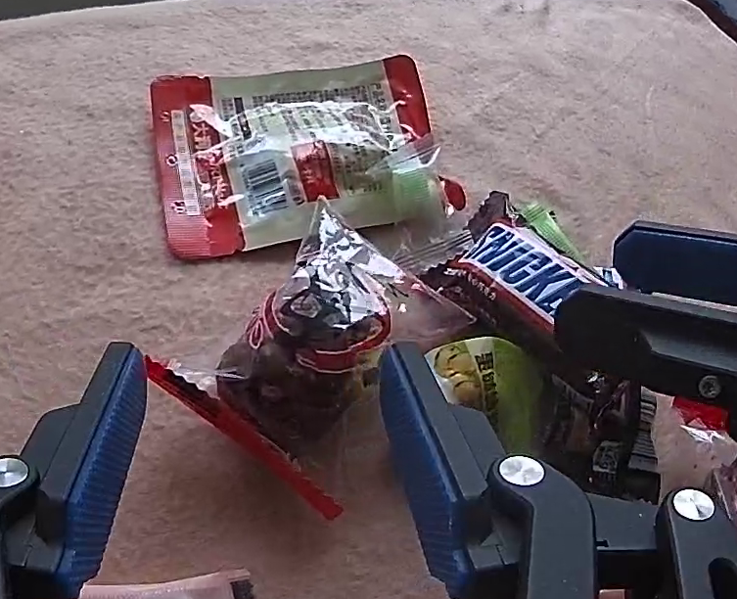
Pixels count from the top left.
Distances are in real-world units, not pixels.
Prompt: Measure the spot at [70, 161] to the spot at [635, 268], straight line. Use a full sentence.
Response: distance from the spot at [70, 161] to the spot at [635, 268] is roughly 18 centimetres

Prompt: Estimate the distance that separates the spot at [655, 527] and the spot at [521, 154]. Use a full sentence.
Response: In the real scene, the spot at [655, 527] and the spot at [521, 154] are separated by 19 centimetres, point to point.

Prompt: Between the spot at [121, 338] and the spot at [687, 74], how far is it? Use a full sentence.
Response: Measured in 3D, the distance from the spot at [687, 74] to the spot at [121, 338] is 36 centimetres.

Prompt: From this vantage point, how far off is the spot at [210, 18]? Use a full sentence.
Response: Relative to the camera, the spot at [210, 18] sits at a depth of 24 centimetres.

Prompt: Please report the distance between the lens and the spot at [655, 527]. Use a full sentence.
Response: The distance between the lens and the spot at [655, 527] is 8 centimetres.

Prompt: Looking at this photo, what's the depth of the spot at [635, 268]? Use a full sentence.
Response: From the look of it, the spot at [635, 268] is 16 centimetres from the camera.

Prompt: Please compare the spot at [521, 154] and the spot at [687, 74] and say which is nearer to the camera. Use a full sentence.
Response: Comparing the spot at [521, 154] and the spot at [687, 74], the smaller distance from the camera belongs to the spot at [521, 154].

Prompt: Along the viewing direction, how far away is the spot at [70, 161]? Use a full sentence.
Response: In this image, the depth of the spot at [70, 161] is roughly 18 centimetres.

